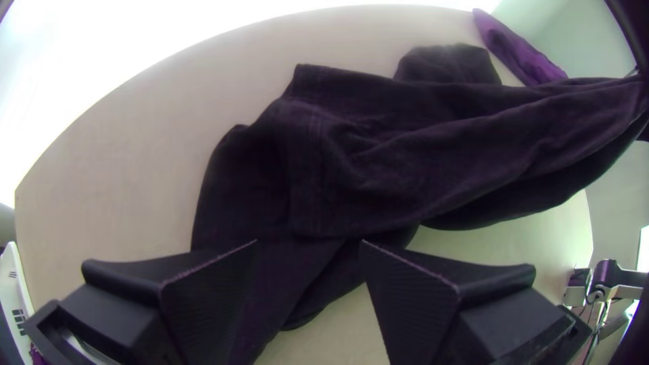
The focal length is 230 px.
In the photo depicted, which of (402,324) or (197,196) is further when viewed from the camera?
(197,196)

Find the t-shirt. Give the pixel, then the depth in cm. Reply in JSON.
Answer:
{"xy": [378, 155], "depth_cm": 17.1}

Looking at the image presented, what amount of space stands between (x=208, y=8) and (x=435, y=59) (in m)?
0.34

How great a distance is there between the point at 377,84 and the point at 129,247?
292mm

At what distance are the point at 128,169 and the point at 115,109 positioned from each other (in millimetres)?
96

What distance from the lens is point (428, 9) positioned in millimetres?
304

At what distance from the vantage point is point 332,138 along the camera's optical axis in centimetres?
17.1

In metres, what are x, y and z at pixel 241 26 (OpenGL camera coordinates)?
(-0.089, 0.212, -0.246)

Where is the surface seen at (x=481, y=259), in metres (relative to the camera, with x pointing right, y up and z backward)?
(0.199, -0.083, -0.205)

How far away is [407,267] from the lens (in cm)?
6.6

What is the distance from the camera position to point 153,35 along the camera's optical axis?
0.799 ft

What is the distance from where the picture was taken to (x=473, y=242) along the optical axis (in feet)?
0.68

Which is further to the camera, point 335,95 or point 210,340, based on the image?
point 335,95

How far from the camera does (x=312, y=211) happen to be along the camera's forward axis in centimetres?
16.8

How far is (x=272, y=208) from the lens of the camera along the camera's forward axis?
174mm

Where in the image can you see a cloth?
(518,51)

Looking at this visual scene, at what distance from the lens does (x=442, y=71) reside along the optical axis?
8.08 inches

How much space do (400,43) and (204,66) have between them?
0.26 meters

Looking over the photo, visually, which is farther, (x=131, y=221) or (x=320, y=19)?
(x=320, y=19)
